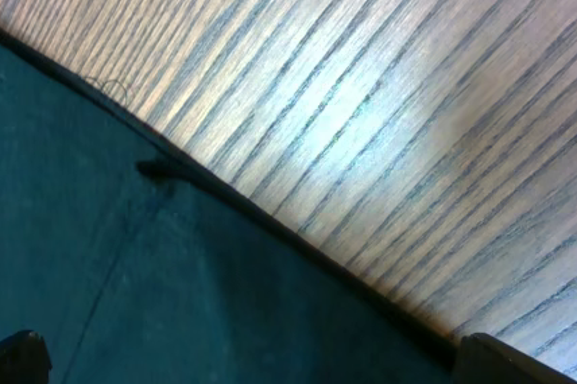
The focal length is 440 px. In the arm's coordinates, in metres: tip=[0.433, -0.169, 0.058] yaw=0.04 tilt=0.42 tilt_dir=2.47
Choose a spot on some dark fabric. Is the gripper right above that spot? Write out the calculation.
Dark fabric: at (4, 231)
Where the gripper would land: (308, 267)
Offset right in the image ≈ -0.142 m
Offset up in the image ≈ 0.002 m
Image right, in the arm's axes = (cos(yaw), sin(yaw)) = (cos(0.04), sin(0.04)) = (0.999, 0.040)
Image up, in the arm's axes = (-sin(yaw), cos(yaw)) = (-0.040, 0.999)
Move = offset right × image right + offset up × image up = -0.142 × (0.999, 0.040) + 0.002 × (-0.040, 0.999) = (-0.142, -0.004) m
New position = tip + move = (0.433, -0.169) + (-0.142, -0.004) = (0.291, -0.173) m
Distance to move = √((-0.142)² + (-0.004)²) = 0.142 m
Lined up (within 0.02 m)? 0.142 ≥ 0.02, so no
